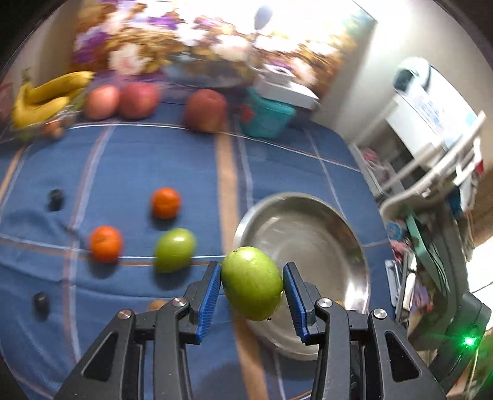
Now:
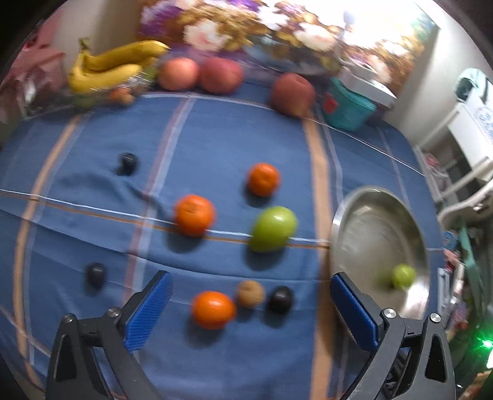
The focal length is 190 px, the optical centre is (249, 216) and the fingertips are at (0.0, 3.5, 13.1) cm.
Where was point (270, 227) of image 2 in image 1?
[168, 249]
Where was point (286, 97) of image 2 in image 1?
[197, 115]
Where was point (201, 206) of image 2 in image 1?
[109, 235]
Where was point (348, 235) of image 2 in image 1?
[263, 246]
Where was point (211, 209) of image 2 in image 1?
[118, 237]
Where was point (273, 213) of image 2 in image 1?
[171, 235]
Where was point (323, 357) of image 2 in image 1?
[251, 367]
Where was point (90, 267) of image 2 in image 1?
[36, 296]
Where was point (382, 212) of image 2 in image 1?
[302, 217]
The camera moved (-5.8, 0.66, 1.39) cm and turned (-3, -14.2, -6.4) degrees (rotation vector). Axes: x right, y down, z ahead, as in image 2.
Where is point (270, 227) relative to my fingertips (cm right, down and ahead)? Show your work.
Match in image 1: (168, 249)
Lens distortion: too large to triangulate
Depth by eye ≈ 17.4 cm
Right of the camera = (x - centre x) * depth / focal length = (270 - 249) * 17.4 / 190 = 1.9 cm
Down from the camera = (y - centre y) * depth / focal length = (227 - 216) * 17.4 / 190 = 1.0 cm
Offset = (right, down, depth) - fingertips = (1.9, 1.0, 17.4) - (0.0, 3.5, 13.1) = (1.9, -2.5, 4.3) cm
Is that point where the fingertips would close? no
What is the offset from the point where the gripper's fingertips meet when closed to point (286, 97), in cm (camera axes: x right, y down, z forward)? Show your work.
Match in image 1: (197, 115)
Lens distortion: too large to triangulate
Depth by eye ≈ 25.6 cm
Right of the camera ≈ 5.9 cm
Down from the camera ≈ -19.0 cm
Offset = (right, down, depth) - fingertips = (5.9, -19.0, 25.6) - (0.0, 3.5, 13.1) = (5.9, -22.5, 12.5) cm
Is that point where the fingertips would close? no
